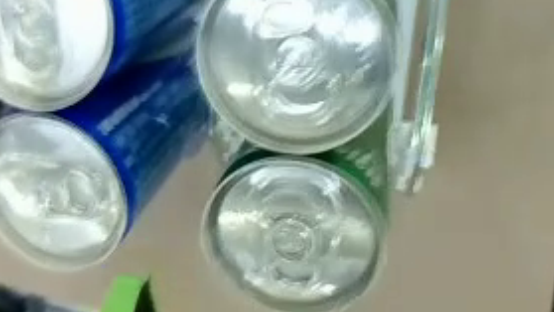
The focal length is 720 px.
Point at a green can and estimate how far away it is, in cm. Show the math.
Position in the image: (294, 221)
Edge pixels: (205, 215), (388, 215)
Span in pixels = 388 - 205 = 183 px
Actual span ~ 4.9 cm
Distance from the camera = focal length * actual span / span in pixels = 720 * 4.9 / 183 = 19.3 cm
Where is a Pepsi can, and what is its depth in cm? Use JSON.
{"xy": [64, 2], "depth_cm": 17.7}
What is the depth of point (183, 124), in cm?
24.5
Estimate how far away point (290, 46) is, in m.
0.18
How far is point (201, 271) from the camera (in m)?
0.36
